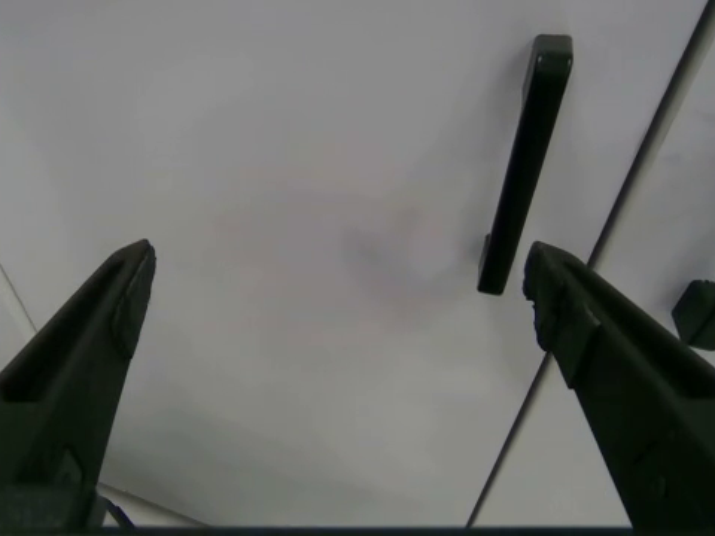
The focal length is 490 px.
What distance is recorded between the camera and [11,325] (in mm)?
401

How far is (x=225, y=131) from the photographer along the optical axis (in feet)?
0.726

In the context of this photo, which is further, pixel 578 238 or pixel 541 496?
pixel 541 496

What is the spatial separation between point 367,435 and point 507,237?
19.3 cm

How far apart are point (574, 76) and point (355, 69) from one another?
7.7 centimetres

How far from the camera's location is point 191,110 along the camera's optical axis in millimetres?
219

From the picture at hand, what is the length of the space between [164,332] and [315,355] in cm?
11.7

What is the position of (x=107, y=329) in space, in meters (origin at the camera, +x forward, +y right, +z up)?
(0.093, -0.050, -0.012)

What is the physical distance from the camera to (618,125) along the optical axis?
178mm

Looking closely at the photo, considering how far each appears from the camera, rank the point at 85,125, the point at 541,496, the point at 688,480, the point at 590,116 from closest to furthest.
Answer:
the point at 688,480, the point at 590,116, the point at 85,125, the point at 541,496

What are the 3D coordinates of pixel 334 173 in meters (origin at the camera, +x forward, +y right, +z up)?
(0.220, -0.011, 0.043)

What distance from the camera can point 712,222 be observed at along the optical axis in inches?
7.42

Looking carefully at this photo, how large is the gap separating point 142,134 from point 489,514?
333mm

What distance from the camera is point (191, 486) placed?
474 mm

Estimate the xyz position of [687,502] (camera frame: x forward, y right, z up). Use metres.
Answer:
(0.074, 0.047, -0.034)

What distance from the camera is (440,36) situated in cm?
17.5

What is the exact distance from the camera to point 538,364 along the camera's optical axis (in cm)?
25.5

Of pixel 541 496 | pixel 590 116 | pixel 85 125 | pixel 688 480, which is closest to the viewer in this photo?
pixel 688 480

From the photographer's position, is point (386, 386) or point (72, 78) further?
point (386, 386)

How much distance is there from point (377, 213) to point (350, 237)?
2.0cm

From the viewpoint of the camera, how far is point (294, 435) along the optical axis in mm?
361

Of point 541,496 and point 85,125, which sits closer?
point 85,125

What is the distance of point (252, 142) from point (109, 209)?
11.4cm
